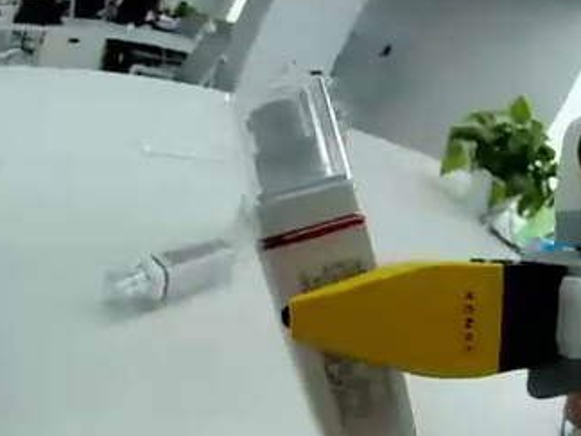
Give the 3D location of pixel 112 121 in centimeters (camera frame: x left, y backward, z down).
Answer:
(31.5, -60.5, -18.0)

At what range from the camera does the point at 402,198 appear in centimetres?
80.6

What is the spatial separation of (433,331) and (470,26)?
3310 millimetres

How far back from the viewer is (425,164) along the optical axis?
1.42 metres

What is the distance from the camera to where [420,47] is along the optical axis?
2974 millimetres

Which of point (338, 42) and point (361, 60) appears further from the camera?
point (361, 60)

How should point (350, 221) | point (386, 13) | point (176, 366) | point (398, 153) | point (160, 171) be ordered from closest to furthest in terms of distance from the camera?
point (350, 221), point (176, 366), point (160, 171), point (398, 153), point (386, 13)

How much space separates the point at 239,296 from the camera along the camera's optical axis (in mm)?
325

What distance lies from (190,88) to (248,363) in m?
0.95

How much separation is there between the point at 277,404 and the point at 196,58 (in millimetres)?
2218

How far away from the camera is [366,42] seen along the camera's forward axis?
11.426 ft

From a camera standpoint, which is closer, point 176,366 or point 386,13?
point 176,366

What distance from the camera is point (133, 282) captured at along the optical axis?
0.26m

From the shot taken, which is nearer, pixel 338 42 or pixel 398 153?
pixel 398 153

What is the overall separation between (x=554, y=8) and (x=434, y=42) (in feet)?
3.55

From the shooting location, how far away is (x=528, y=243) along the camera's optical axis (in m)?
0.82

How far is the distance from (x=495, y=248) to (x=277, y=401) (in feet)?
2.41

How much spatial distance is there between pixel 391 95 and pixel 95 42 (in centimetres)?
240.6

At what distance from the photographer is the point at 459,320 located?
7.0 cm

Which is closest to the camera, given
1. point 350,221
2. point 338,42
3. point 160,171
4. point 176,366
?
point 350,221

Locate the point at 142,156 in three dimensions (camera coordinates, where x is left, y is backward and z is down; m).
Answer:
(0.212, -0.513, -0.093)

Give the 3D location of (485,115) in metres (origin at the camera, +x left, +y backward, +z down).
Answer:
(-0.575, -1.039, -0.341)

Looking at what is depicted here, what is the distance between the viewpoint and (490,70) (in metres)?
2.45
